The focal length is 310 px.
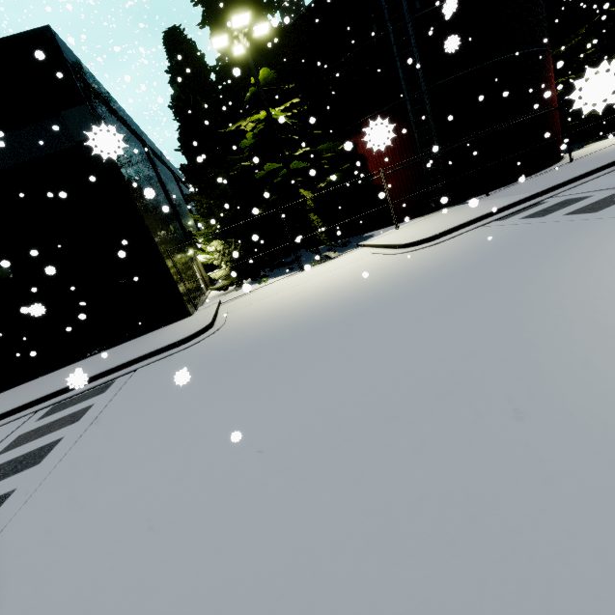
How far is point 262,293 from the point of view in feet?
42.9

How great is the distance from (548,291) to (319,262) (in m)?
10.8

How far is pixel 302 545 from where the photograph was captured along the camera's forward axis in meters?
2.43

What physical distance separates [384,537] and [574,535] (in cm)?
117

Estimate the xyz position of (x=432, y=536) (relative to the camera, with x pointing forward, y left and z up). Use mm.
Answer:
(2176, -877, -1615)

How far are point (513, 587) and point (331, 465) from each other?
5.32ft

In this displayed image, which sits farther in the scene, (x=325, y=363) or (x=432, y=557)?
(x=325, y=363)

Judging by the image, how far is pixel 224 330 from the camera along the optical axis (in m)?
9.88

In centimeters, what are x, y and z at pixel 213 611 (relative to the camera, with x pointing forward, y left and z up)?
(222, 68, -219)

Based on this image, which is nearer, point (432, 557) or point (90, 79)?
point (432, 557)

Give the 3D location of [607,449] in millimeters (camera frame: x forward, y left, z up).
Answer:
(2298, -2232, -1057)

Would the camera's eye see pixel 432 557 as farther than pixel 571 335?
No

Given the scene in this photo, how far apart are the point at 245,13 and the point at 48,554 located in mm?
15850

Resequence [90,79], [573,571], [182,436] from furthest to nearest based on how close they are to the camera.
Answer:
[90,79] → [182,436] → [573,571]

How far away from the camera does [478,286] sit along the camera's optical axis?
596cm

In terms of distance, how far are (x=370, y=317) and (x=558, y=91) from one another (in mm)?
25909

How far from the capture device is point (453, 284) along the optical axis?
6522 millimetres

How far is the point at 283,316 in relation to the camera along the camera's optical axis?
898 centimetres

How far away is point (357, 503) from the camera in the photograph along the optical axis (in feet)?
8.55

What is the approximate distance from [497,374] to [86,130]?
14.6 m

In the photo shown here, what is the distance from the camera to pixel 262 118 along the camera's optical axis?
1408cm

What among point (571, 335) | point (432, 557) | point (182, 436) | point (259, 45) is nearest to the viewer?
point (432, 557)

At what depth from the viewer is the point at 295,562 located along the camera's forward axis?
2333 mm
